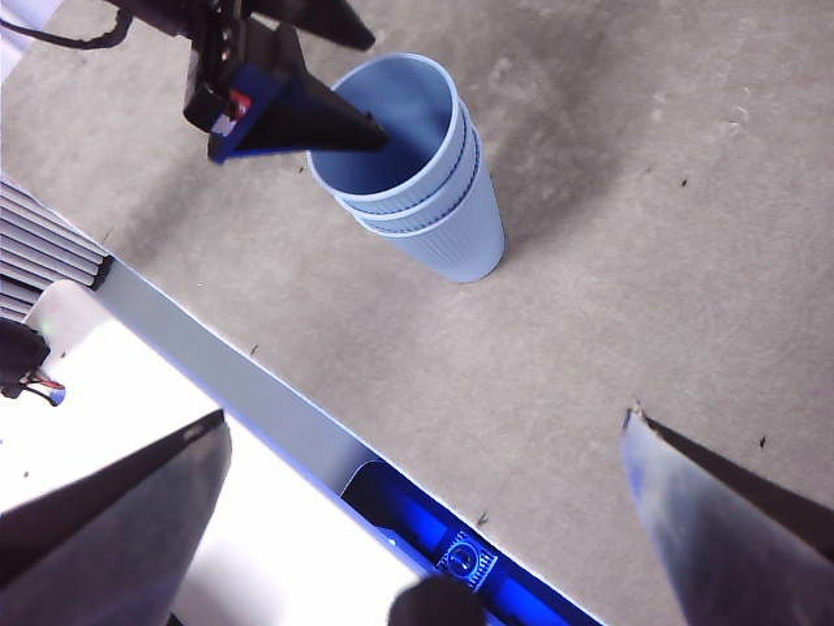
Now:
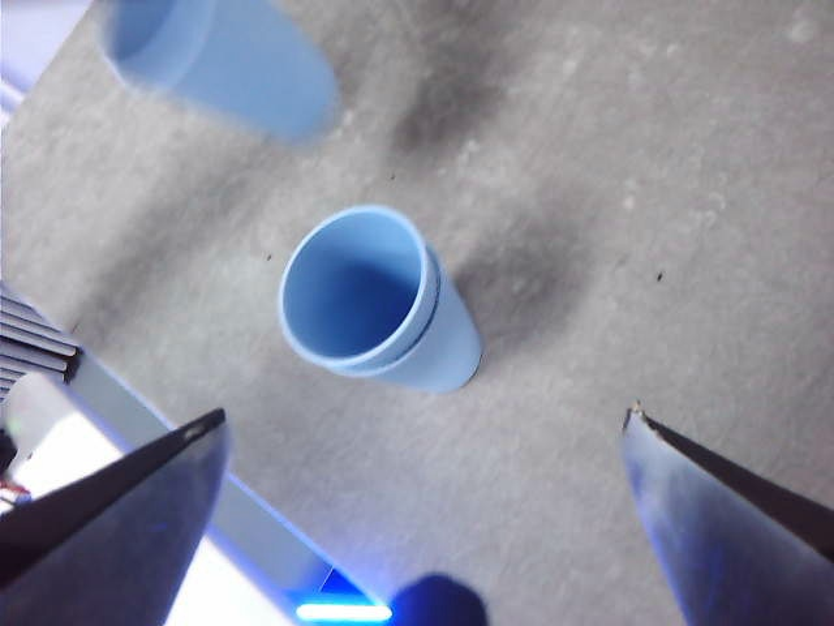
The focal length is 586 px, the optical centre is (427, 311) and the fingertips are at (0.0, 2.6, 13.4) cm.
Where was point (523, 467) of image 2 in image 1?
[548, 354]
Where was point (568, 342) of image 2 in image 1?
[595, 243]
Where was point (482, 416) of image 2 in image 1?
[510, 311]
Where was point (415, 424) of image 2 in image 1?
[445, 318]
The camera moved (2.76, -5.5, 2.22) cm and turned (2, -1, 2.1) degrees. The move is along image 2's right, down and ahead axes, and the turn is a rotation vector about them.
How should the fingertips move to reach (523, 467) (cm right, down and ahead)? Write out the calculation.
Same point in image 1: (548, 354)
Lens distortion: small
Without the rotation = (548, 354) rotated by (-2, 1, -2.1) degrees = (561, 370)
Shift in y = 370 - 467 = -97 px
Pixels from centre = 370 - 311 = 59 px
Depth = (focal length · move down - pixels from centre · move ahead) / shift = (586 · (-5.5) - 59 · 2.22) / (-97) = (-3223 - 130.98) / (-97) = -3353.98 / (-97) = 34.6 cm
Right of the camera = (x - centre x) · depth / focal length = (523 - 427) · 34.6 / 586 = 5.7 cm
Down from the camera = (y - centre y) · depth / focal length = (467 - 311) · 34.6 / 586 = 9.2 cm
Offset = (right, down, depth) - fingertips = (5.7, 9.2, 34.6) - (0.0, 2.6, 13.4) = (5.7, 6.6, 21.2) cm
Between the fingers? no
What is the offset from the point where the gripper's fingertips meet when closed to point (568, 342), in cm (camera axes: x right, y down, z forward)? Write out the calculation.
Same point in image 1: (595, 243)
Lens distortion: small
Without the rotation = (595, 243) rotated by (-2, 1, -2.1) degrees = (603, 257)
Shift in y = 257 - 342 = -85 px
Pixels from centre = 257 - 311 = -54 px
Depth = (focal length · move down - pixels from centre · move ahead) / shift = (586 · (-5.5) - (-54) · 2.22) / (-85) = (-3223 - (-119.88)) / (-85) = -3103.12 / (-85) = 36.5 cm
Right of the camera = (x - centre x) · depth / focal length = (568 - 427) · 36.5 / 586 = 8.8 cm
Down from the camera = (y - centre y) · depth / focal length = (342 - 311) · 36.5 / 586 = 1.9 cm
Offset = (right, down, depth) - fingertips = (8.8, 1.9, 36.5) - (0.0, 2.6, 13.4) = (8.8, -0.7, 23.1) cm
Between the fingers? no
